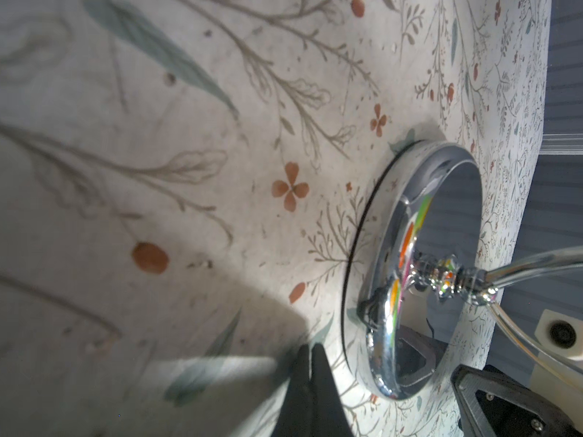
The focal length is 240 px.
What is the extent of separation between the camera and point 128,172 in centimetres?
5.2

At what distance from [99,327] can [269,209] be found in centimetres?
4.6

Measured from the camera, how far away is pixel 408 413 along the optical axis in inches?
8.18

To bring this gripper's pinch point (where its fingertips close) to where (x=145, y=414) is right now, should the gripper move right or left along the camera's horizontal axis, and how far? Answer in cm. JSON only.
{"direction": "left", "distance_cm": 4.2}

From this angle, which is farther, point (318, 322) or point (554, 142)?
point (554, 142)

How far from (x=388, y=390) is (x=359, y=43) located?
0.479ft

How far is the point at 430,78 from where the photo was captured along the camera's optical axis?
0.427ft

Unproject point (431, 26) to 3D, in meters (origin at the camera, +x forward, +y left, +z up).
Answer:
(0.121, -0.072, 0.092)

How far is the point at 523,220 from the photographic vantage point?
64.2 cm

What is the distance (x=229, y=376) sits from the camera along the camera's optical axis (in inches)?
3.00

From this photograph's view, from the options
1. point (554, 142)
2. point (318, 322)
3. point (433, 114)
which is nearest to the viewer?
point (318, 322)

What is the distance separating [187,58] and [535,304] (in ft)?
2.834

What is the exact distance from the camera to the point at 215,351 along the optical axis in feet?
0.235

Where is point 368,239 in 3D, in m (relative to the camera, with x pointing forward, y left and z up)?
(0.103, -0.034, -0.009)

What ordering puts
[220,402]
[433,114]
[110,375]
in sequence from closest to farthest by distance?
[110,375], [220,402], [433,114]

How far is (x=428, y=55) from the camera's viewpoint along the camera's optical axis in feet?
0.407

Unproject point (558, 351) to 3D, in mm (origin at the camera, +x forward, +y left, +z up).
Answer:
(191, -229, -106)

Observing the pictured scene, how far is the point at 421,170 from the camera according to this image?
0.346 feet

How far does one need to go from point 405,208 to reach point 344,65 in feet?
0.186

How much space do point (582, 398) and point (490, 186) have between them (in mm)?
197

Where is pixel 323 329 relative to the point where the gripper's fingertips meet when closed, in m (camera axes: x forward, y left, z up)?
(0.011, -0.007, 0.007)

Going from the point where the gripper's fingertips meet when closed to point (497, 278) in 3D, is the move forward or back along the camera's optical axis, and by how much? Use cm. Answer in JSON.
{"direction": "forward", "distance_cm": 2.8}

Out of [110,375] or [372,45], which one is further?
[372,45]

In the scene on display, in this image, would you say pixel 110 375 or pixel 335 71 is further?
pixel 335 71

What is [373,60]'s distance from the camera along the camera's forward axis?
9.6 centimetres

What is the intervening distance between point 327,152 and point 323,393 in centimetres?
7.1

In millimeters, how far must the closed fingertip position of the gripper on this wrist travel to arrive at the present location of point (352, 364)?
37
